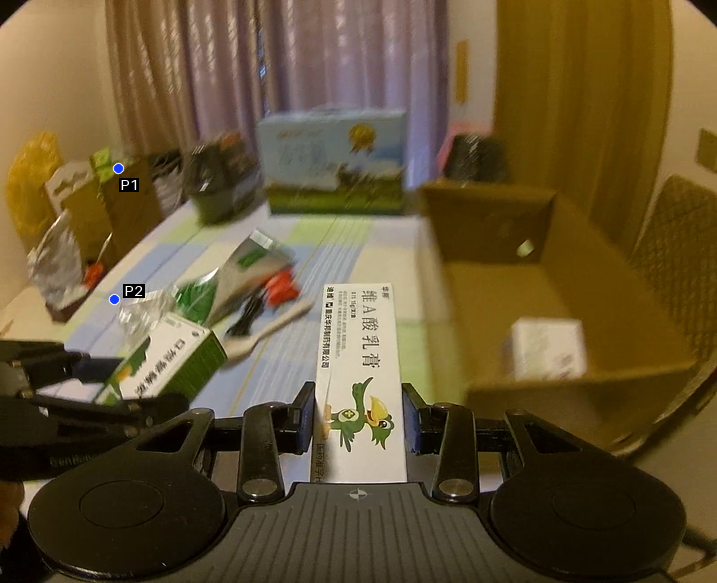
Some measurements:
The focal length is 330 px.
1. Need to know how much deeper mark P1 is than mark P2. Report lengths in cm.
65.0 cm
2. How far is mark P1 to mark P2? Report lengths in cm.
110.6 cm
